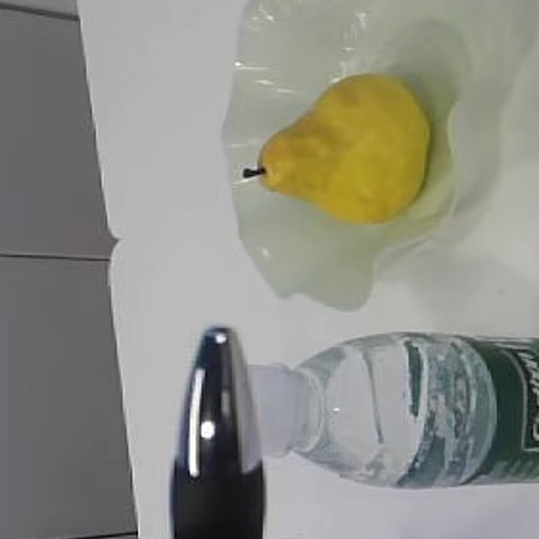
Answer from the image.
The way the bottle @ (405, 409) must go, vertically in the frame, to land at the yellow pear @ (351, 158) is up.
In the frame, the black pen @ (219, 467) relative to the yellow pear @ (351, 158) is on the left.
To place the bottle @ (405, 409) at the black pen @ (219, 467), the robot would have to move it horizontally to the left in the image.
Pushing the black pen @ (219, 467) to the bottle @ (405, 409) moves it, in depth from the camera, farther
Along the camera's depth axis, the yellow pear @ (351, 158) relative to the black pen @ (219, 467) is farther.
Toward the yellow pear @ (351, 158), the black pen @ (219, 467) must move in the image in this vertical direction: up.
